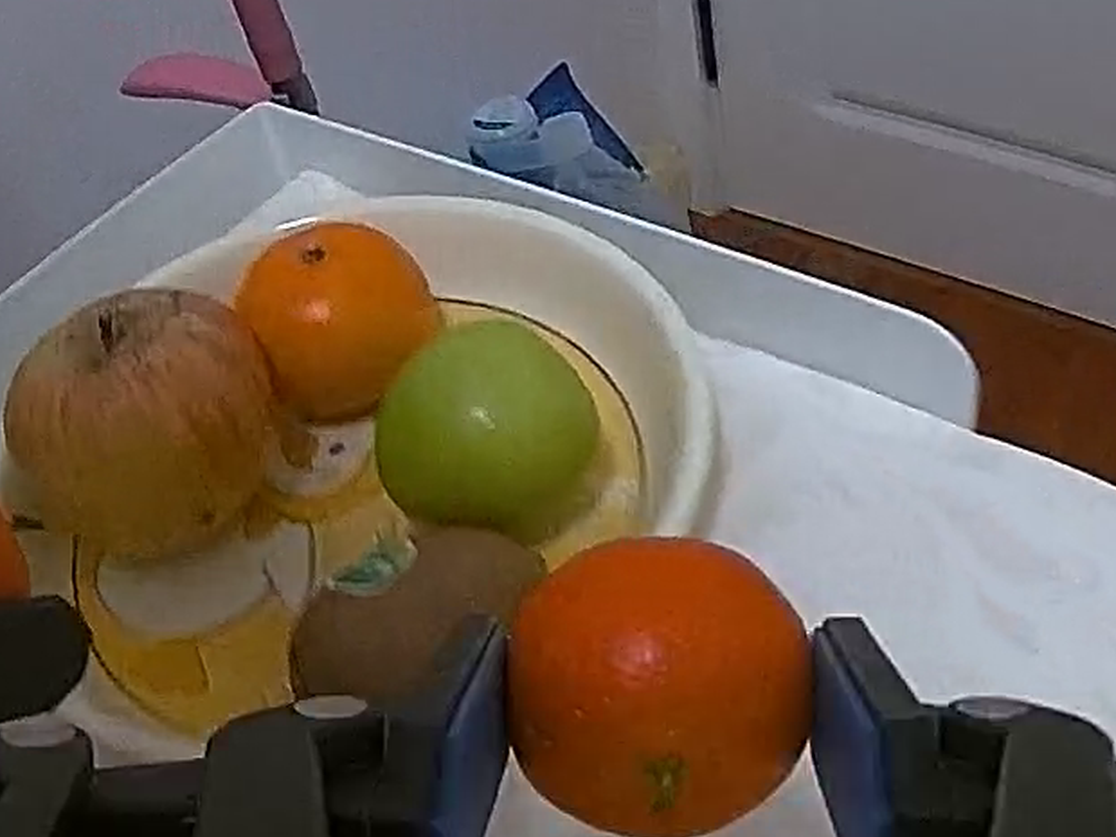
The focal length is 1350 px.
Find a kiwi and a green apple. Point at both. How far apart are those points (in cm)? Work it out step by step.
Kiwi: pixel (377, 625), depth ≈ 28.0 cm
Green apple: pixel (486, 431), depth ≈ 31.6 cm
Difference across the image ≈ 4.5 cm
Depth difference = 31.6 − 28.0 = 3.6 cm
Distance = √(difference across the image² + depth difference²) = √(4.5² + 3.6²) = 5.8 cm
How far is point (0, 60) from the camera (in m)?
0.843
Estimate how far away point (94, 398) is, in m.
0.308
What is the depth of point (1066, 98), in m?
1.280
